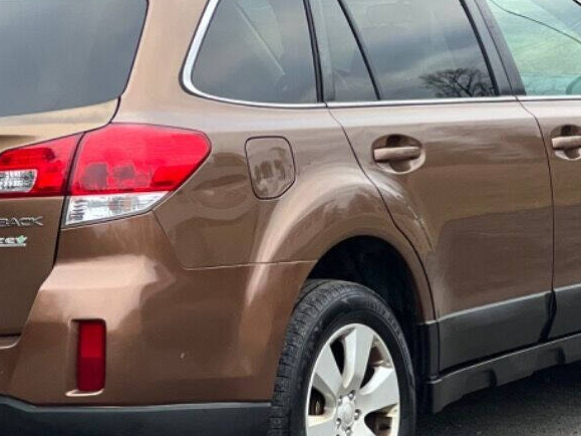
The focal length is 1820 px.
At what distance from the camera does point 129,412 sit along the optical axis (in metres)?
4.64

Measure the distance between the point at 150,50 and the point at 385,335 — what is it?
1131 millimetres

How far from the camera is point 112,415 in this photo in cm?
462

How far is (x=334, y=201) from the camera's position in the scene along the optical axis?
5.09 m

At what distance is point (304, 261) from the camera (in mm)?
4977

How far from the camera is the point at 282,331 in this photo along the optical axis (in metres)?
4.91

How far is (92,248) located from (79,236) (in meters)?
0.05

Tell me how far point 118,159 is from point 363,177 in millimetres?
906

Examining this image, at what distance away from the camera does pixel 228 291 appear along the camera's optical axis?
4.78 metres

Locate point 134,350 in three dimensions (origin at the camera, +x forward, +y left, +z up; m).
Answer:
(4.61, 0.40, -0.34)

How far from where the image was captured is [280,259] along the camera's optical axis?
193 inches

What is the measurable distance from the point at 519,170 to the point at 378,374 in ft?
3.31

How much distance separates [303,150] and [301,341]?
1.76 feet

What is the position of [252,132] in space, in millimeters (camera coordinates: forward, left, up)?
(4922, 104, 233)

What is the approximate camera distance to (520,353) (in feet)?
19.8

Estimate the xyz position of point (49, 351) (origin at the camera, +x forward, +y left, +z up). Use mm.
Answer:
(4566, 607, -335)

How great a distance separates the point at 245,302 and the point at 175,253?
10.7 inches

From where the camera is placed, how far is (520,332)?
19.6 ft

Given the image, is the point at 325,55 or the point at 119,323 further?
the point at 325,55

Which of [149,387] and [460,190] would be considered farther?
[460,190]

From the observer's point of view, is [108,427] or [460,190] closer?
[108,427]
